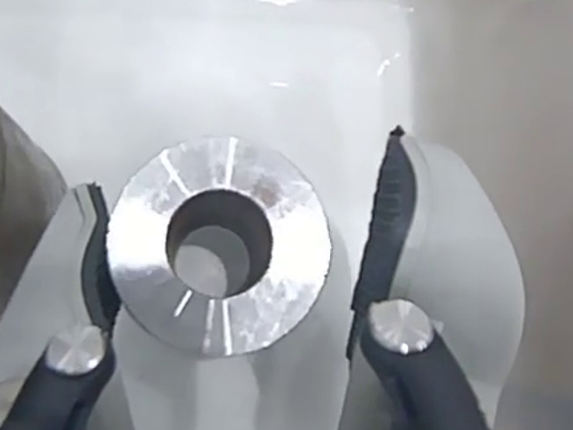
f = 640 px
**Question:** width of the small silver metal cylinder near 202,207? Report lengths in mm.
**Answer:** Best guess: 37mm.

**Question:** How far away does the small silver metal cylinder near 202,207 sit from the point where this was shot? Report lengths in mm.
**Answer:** It's 112mm away.

